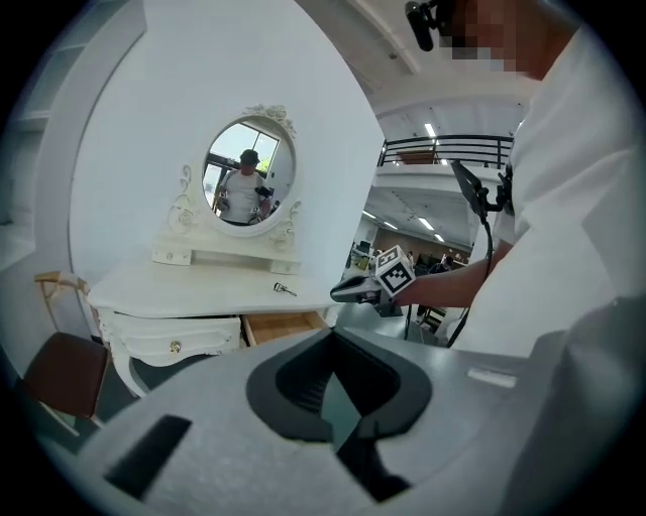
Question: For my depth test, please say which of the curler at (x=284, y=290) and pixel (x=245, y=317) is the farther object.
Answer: the curler at (x=284, y=290)

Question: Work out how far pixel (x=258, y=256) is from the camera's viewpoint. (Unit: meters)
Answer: 0.746 meters

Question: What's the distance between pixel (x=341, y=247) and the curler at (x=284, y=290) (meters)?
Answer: 0.755 meters

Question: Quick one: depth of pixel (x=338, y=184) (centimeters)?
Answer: 107.5 centimeters

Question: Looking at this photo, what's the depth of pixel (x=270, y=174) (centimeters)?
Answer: 77.2 centimeters

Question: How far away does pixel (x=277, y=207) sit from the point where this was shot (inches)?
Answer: 33.4 inches

